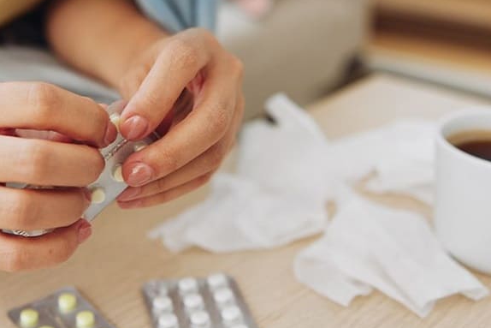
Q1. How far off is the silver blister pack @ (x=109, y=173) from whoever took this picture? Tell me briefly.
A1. Maybe 23.4 in.

